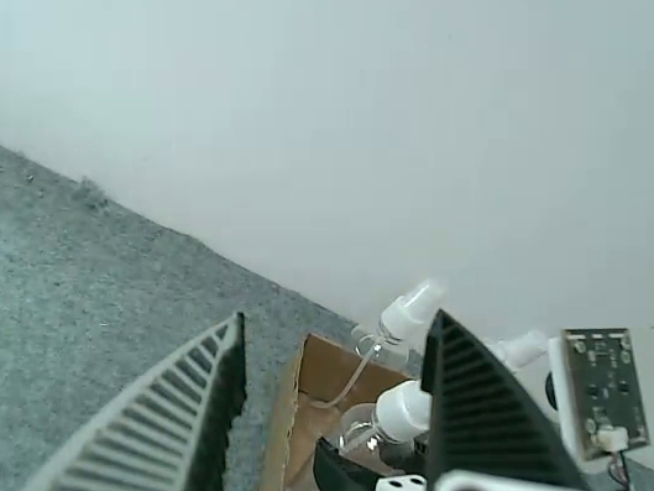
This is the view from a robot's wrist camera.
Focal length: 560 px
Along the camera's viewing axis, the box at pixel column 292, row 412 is 33 centimeters out.
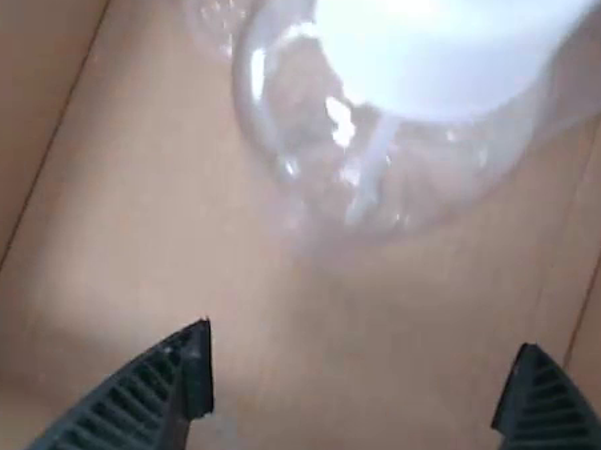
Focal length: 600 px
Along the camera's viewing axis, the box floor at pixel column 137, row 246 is 18 centimeters out.
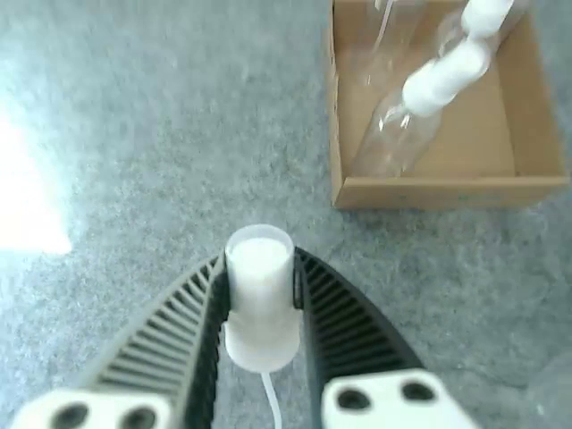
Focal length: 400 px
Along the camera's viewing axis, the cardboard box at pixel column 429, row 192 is 28 centimeters out.
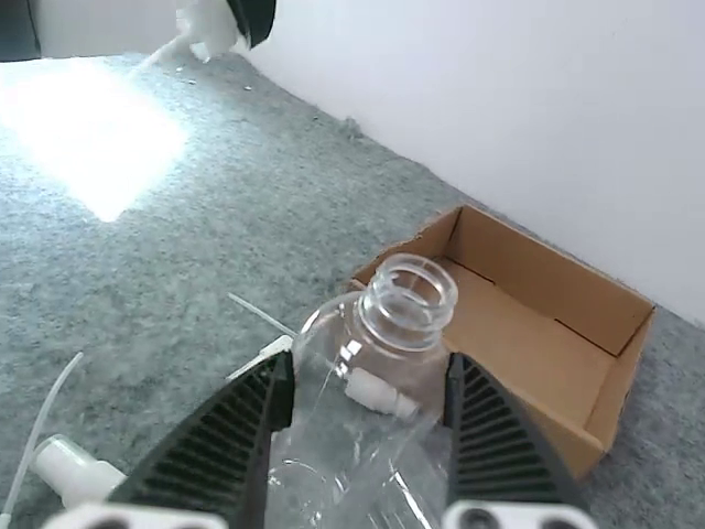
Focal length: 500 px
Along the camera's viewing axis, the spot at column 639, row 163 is 41 centimeters out.
